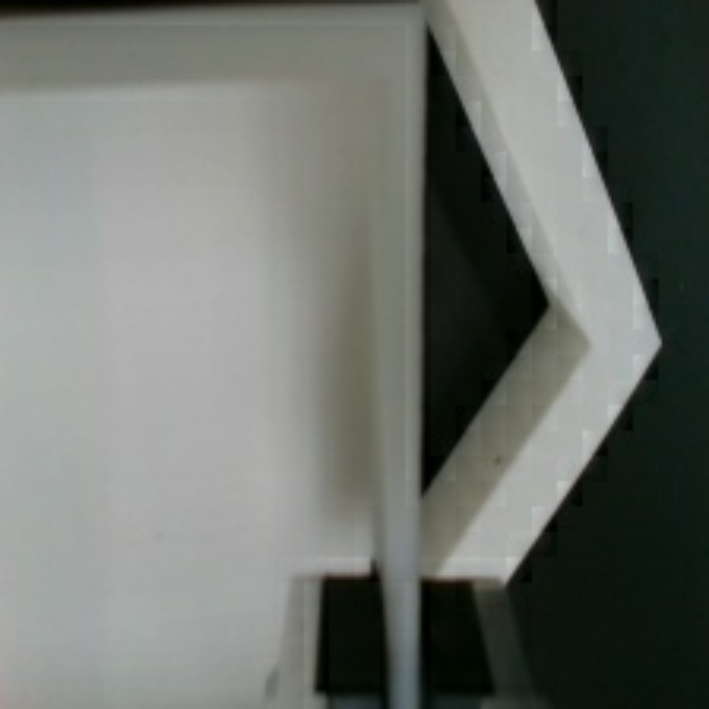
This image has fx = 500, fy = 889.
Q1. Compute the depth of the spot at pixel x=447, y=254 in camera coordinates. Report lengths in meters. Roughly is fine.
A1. About 0.19 meters

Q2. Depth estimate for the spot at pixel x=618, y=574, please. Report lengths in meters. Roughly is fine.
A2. About 0.23 meters

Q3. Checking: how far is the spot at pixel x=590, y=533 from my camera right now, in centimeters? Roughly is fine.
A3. About 22 centimeters

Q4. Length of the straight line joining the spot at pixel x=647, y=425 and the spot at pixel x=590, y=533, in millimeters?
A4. About 35 millimeters

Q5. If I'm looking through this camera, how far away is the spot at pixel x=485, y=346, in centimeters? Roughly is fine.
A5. About 20 centimeters

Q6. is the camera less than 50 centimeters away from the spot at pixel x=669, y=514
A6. Yes

